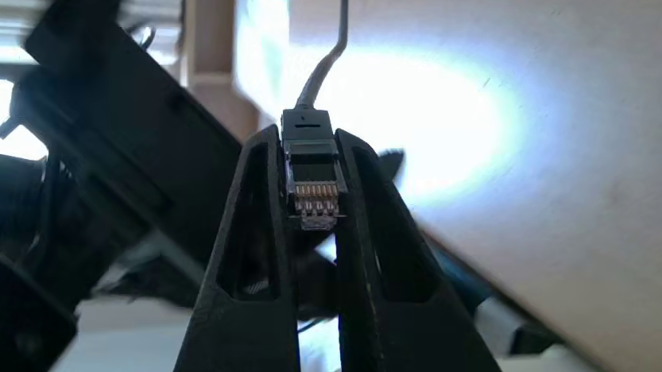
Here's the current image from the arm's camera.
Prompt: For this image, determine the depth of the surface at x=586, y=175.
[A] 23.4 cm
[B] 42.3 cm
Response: B

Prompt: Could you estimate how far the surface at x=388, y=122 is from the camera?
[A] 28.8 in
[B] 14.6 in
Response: A

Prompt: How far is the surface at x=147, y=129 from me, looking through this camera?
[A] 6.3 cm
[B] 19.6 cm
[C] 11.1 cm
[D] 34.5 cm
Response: B

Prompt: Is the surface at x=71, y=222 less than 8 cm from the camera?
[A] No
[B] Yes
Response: A

